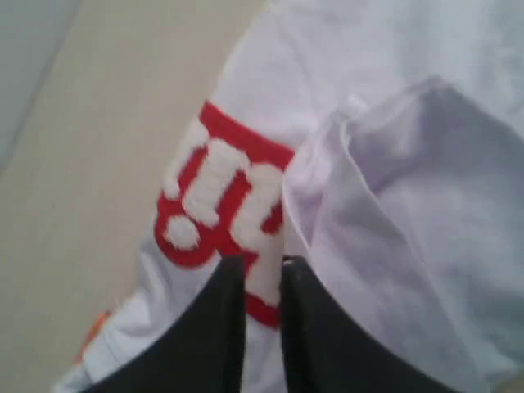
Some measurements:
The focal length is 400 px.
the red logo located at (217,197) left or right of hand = Left.
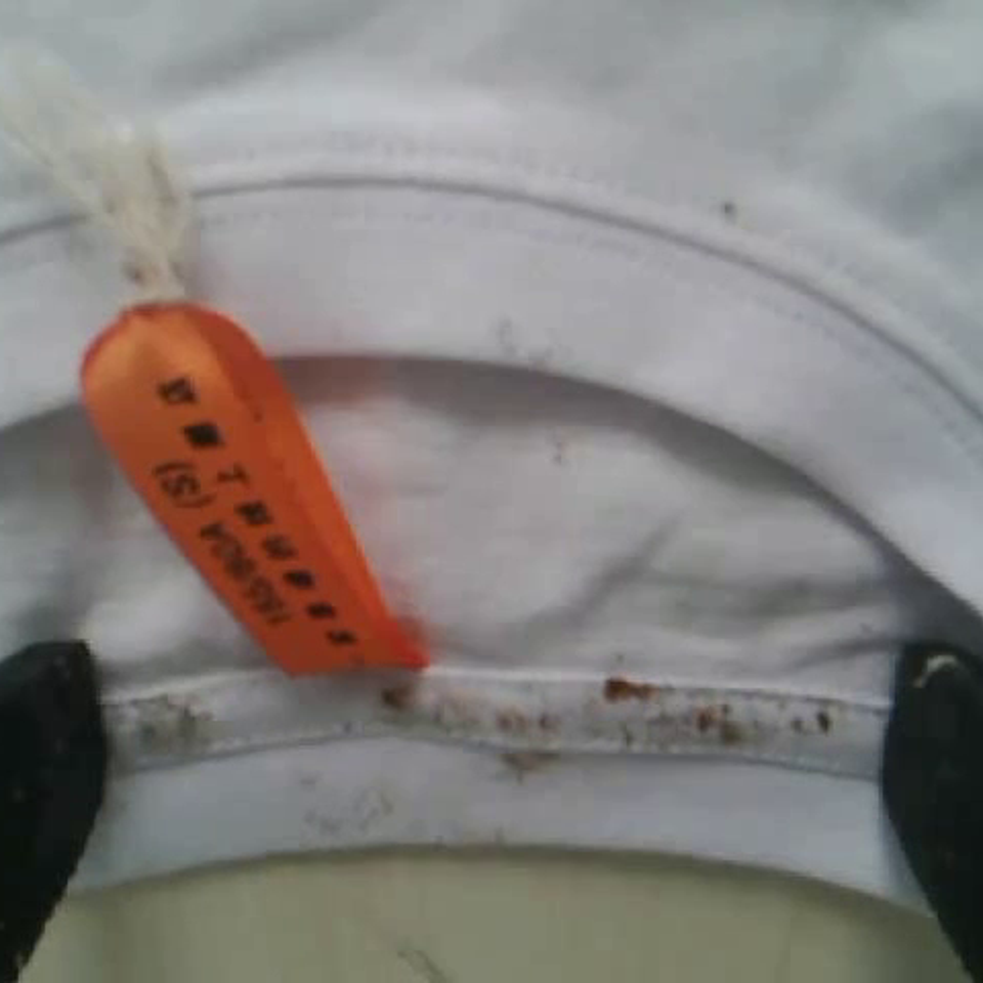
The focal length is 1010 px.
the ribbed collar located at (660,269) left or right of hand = Right.
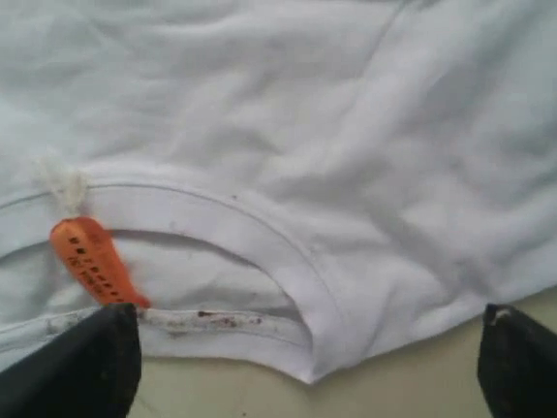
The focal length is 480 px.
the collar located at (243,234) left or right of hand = Left.
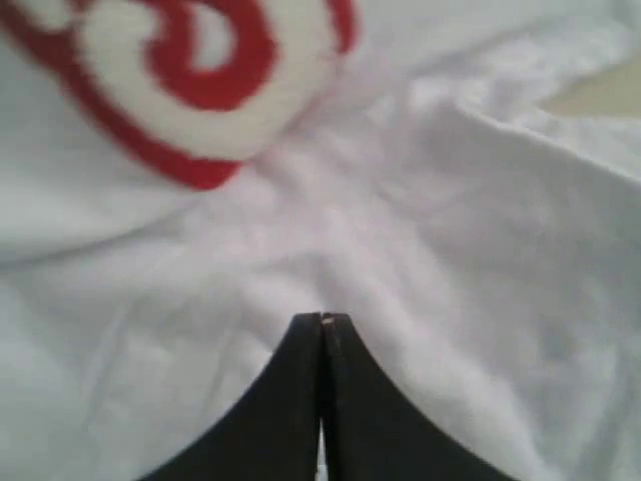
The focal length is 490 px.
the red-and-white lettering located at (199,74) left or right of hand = Left.
